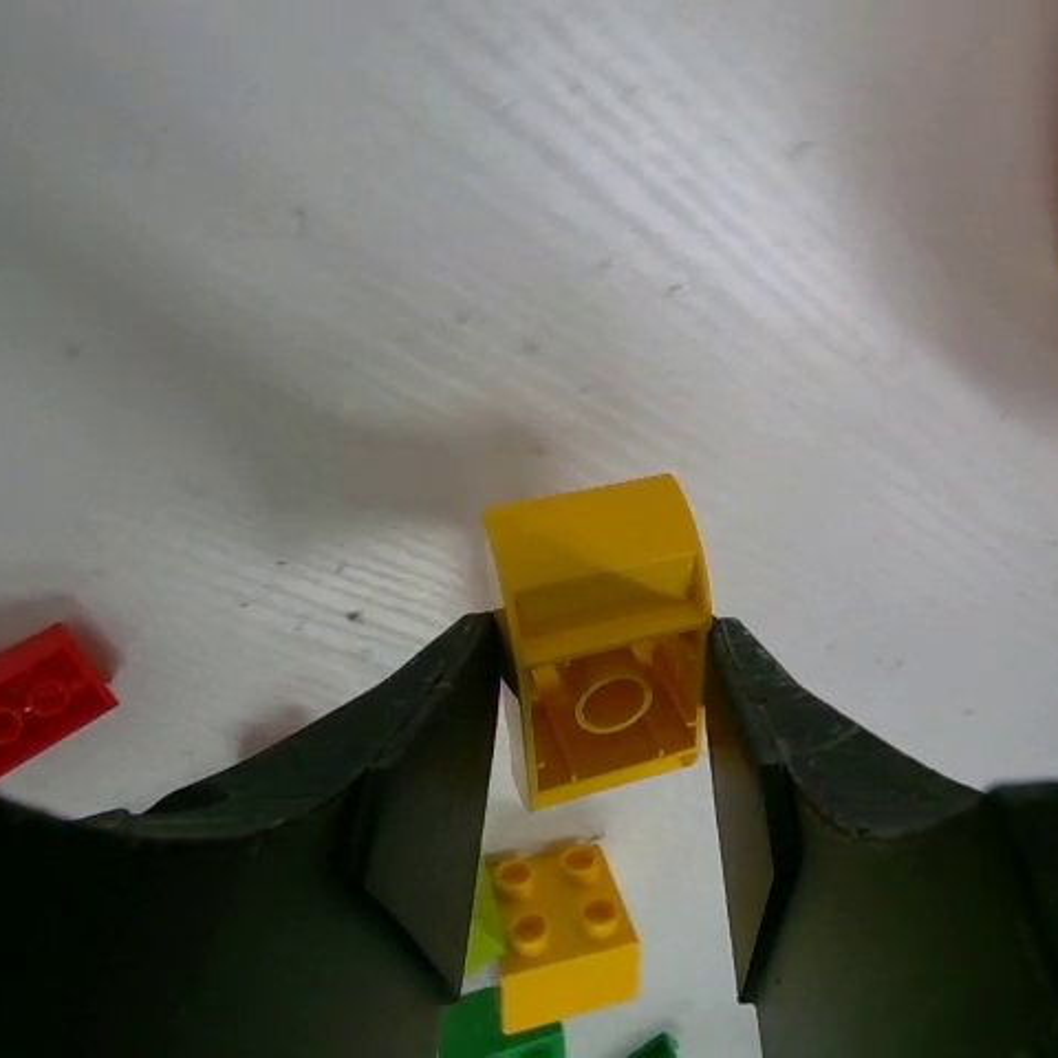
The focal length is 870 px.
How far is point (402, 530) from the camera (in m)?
0.165
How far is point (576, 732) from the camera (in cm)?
14.8
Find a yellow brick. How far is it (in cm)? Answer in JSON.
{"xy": [569, 964], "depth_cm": 18.7}
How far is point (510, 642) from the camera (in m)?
0.133
